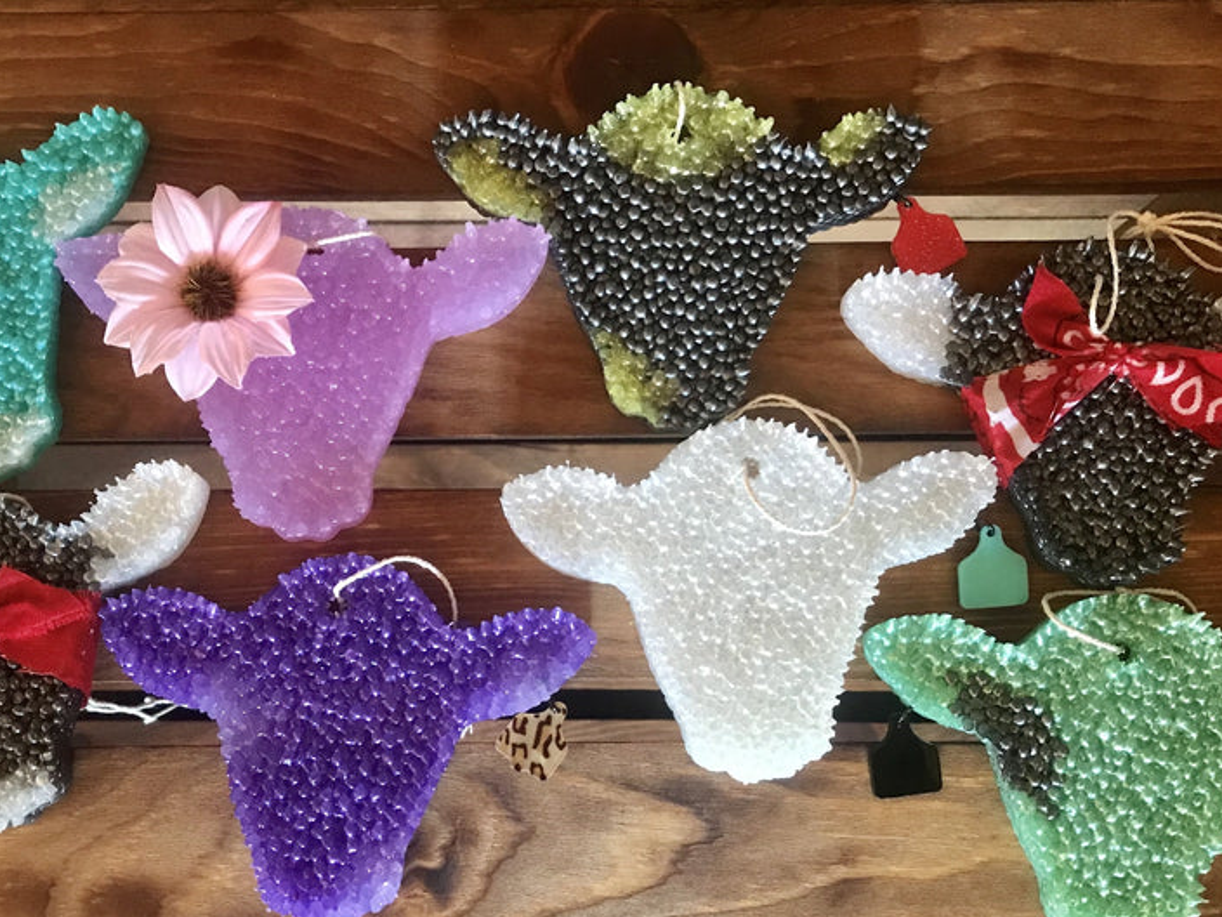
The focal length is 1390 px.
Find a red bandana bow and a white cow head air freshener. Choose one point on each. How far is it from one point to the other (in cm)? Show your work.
Red bandana bow: at (1096, 362), depth ~ 32.1 cm
White cow head air freshener: at (747, 573), depth ~ 32.6 cm
Gap in the image plane ~ 9.4 cm
Depth gap = 32.6 - 32.1 = 0.5 cm
Distance = sqrt(gap in the image plane**2 + depth gap**2) = sqrt(9.4**2 + 0.5**2) = 9.4 cm
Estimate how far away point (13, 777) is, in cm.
33.1
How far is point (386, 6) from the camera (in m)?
0.355
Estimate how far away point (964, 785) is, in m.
0.344
